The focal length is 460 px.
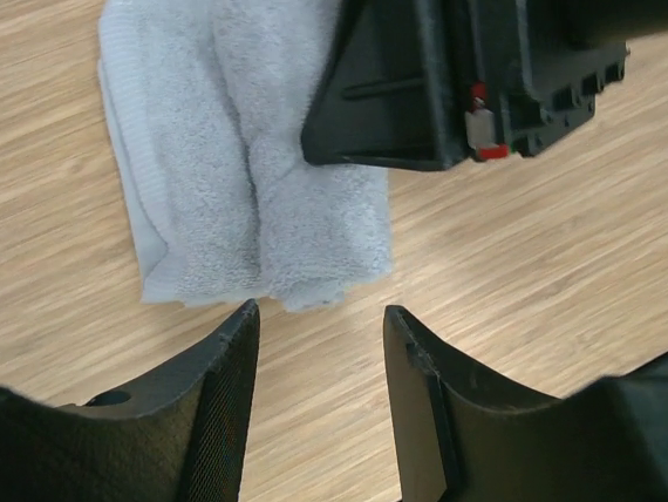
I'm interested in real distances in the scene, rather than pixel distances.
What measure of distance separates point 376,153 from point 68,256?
0.147 metres

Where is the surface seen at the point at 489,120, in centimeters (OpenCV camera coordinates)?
(3.6, -3.0, 10.7)

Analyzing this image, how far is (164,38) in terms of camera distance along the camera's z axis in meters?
0.194

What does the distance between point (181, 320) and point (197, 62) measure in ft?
0.374

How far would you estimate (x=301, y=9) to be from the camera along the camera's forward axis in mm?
166

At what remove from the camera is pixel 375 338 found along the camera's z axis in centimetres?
22.9

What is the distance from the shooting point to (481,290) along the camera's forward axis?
23.6 cm

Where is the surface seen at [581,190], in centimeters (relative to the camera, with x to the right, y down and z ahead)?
(13.2, -3.2, 24.3)

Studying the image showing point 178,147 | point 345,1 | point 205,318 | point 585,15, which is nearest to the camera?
point 585,15

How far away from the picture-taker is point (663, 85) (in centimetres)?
24.7

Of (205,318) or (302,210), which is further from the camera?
(205,318)

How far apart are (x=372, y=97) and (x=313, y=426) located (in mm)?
158

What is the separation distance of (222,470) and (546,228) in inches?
8.14

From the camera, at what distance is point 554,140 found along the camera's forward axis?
0.414 ft

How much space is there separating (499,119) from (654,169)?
199mm

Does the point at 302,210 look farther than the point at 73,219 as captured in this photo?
No

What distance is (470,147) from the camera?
124mm

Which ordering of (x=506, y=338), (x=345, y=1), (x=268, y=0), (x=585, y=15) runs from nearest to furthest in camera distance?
(x=585, y=15) < (x=345, y=1) < (x=268, y=0) < (x=506, y=338)

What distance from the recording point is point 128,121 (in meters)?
0.190

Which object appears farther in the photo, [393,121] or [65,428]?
[393,121]

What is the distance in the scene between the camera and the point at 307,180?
179mm

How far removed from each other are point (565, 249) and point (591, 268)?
0.019 meters

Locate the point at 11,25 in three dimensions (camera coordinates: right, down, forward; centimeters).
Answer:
(-13.8, -9.7, 19.8)
